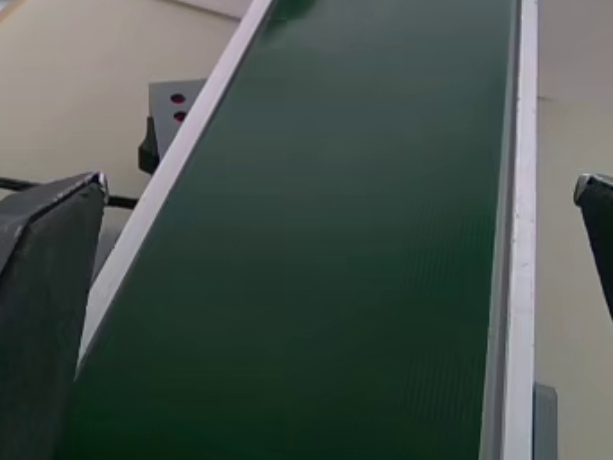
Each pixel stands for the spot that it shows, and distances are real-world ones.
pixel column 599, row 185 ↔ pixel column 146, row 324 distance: 3.5 inches
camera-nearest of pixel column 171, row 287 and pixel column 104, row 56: pixel column 171, row 287
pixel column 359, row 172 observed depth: 6.8 inches
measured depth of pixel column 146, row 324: 5.7 inches
